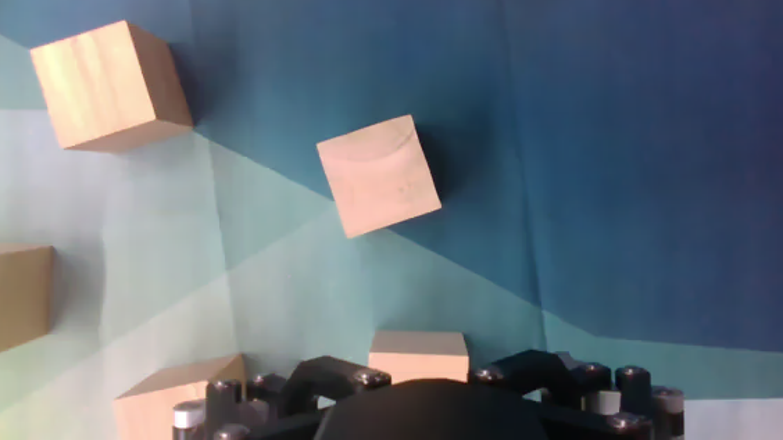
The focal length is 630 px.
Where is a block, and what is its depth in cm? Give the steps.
Position in the image: (107, 71)
Edges: (49, 109), (175, 69)
Apparent span = √((175 - 49)² + (109 - 69)²) = 132 px
True span ≈ 7.8 cm
Distance = focal length · true span / apparent span = 630 · 7.8 / 132 = 37.2 cm
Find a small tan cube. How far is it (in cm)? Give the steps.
Position in the image: (21, 260)
Edges: (22, 244), (22, 343)
Apparent span = 343 - 244 = 99 px
True span ≈ 6.2 cm
Distance = focal length · true span / apparent span = 630 · 6.2 / 99 = 39.5 cm
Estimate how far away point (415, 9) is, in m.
0.427
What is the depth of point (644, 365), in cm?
42.9
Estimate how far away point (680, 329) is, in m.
0.430
